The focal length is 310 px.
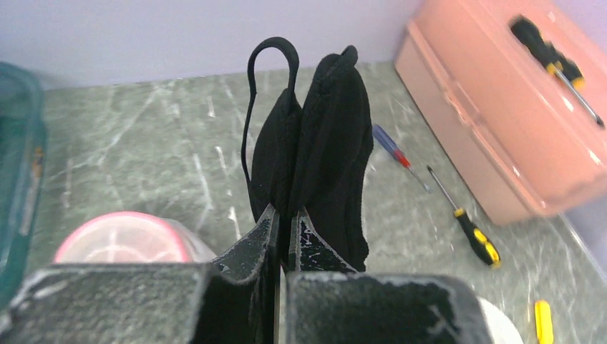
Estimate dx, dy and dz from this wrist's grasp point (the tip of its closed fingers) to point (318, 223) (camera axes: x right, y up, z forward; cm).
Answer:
(1.4, -0.8, 1.2)

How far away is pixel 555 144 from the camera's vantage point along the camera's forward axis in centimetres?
41.7

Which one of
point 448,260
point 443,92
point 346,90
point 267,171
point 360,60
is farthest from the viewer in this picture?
point 360,60

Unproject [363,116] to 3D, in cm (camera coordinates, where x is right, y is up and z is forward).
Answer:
(3.5, 3.4, 18.1)

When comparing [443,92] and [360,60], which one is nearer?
[443,92]

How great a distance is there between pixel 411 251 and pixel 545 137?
0.823 ft

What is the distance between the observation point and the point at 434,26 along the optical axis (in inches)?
21.63

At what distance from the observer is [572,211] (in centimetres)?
61.1

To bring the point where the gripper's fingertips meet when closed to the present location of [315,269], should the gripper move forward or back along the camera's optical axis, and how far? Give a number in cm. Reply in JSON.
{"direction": "back", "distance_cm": 7.4}

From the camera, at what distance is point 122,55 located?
0.506 metres

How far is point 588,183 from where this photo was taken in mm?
401

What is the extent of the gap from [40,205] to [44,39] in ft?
0.793

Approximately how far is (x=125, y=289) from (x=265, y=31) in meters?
0.577

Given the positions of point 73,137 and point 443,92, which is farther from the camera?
point 443,92

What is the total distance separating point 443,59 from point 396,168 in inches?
8.19

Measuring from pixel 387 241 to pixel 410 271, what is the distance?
57 mm

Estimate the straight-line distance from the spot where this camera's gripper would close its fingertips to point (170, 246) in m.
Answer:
0.238

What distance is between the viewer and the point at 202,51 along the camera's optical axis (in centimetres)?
54.4

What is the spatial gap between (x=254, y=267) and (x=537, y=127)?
502 mm

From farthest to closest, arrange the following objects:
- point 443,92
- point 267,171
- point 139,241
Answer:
point 443,92 → point 139,241 → point 267,171

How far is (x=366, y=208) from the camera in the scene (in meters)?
0.521

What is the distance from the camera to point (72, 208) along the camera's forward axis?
0.436m

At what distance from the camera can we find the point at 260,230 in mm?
106

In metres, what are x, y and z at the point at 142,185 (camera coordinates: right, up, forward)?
(-0.245, -0.018, 0.469)

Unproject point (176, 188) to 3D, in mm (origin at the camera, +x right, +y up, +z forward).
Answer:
(-196, -22, 477)

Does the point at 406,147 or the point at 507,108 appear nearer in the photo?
the point at 507,108

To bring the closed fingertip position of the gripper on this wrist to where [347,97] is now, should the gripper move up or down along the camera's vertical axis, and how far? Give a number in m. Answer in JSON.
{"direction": "up", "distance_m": 0.057}
